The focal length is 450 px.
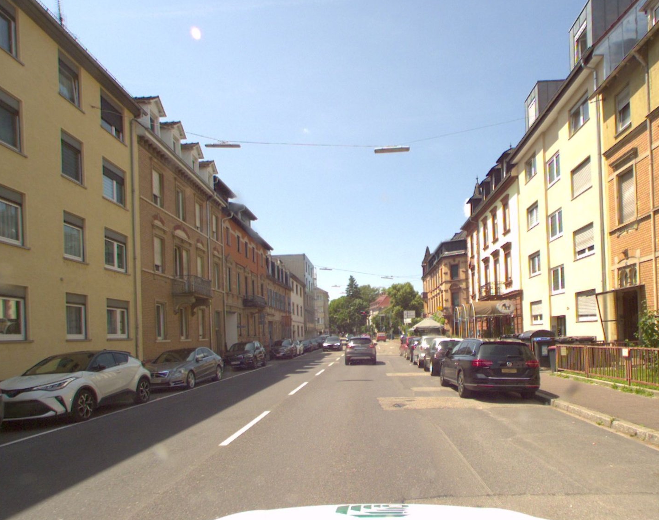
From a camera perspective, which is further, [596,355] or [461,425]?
[596,355]

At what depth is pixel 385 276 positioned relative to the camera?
158ft

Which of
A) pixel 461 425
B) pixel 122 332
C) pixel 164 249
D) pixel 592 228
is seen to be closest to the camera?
pixel 461 425

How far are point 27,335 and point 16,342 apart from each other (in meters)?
0.61

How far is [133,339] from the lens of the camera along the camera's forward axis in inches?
788

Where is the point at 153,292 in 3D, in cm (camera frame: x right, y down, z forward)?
(-829, 164, 2221)

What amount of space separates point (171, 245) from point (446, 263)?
126ft

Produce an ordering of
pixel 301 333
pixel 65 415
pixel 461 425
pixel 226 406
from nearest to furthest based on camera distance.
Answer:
pixel 461 425
pixel 65 415
pixel 226 406
pixel 301 333

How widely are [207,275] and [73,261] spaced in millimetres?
13276

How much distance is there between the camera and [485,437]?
6255 mm

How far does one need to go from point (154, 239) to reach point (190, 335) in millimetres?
5964

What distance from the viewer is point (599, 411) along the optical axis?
7589mm

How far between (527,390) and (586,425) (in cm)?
266

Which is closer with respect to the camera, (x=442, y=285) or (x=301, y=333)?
(x=442, y=285)

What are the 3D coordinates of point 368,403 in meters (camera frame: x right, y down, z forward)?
(0.91, 3.23, 9.84)

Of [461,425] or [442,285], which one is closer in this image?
[461,425]

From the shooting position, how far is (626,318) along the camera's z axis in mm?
15455

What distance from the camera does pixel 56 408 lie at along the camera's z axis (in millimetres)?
9144

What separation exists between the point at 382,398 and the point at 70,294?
11.9m

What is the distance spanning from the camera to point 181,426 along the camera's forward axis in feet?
26.3

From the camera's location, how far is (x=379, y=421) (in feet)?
25.7

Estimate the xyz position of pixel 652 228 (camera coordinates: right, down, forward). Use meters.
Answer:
(10.45, -1.00, 14.02)

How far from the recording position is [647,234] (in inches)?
562
